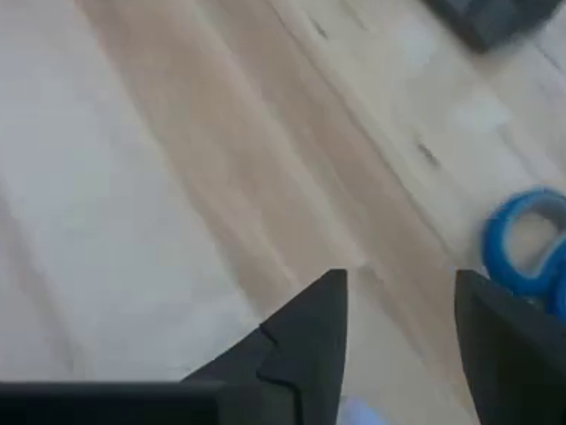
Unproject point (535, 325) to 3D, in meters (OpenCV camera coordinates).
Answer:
(0.040, 0.018, 0.071)

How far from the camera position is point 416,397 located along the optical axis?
142mm

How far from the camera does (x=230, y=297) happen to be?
140 mm

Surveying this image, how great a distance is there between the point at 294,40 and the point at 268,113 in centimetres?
4.7

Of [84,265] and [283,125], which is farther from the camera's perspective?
[283,125]

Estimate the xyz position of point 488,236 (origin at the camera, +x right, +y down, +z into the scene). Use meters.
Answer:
(0.078, 0.009, 0.172)

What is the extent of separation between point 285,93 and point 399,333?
101 mm

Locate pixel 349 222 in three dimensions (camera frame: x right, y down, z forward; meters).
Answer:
(0.024, 0.004, 0.167)

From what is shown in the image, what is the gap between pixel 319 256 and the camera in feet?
0.513

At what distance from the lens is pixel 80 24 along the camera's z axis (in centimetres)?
17.4

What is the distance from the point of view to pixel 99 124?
156mm

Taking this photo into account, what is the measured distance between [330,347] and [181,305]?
0.066 meters

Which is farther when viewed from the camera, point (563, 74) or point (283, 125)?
point (563, 74)

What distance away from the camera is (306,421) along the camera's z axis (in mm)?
65

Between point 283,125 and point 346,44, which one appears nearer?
point 283,125

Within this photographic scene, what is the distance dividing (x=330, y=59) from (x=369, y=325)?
0.392 feet

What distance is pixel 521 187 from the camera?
8.21 inches

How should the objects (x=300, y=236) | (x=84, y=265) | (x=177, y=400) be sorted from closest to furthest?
(x=177, y=400)
(x=84, y=265)
(x=300, y=236)

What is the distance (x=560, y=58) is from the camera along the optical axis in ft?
0.946

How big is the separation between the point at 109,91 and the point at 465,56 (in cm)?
18.3

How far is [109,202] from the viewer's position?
144 millimetres

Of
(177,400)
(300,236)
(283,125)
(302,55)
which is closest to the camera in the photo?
(177,400)
